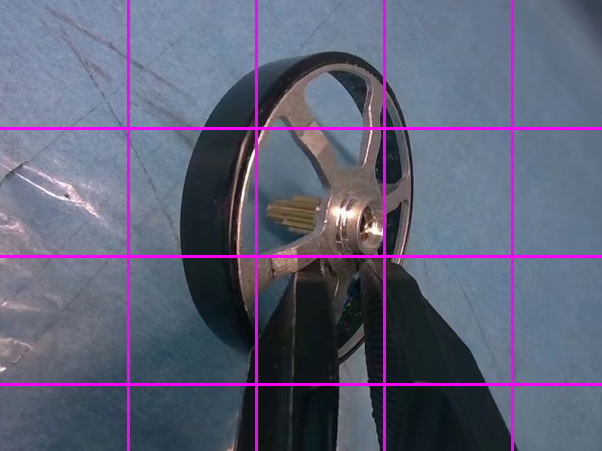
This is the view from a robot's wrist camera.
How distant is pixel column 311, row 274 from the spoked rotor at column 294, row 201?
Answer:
37 mm
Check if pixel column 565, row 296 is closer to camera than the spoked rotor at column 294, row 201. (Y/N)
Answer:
N
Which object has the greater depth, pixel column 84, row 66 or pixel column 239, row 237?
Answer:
Pixel column 84, row 66
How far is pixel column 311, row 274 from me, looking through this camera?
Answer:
82 mm
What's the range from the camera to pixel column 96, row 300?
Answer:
103 mm
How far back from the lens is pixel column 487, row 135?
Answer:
224 mm
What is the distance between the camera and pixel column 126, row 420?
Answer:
101 mm
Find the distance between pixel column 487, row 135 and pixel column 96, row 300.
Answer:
219 mm
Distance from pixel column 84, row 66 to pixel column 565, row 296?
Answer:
268 mm
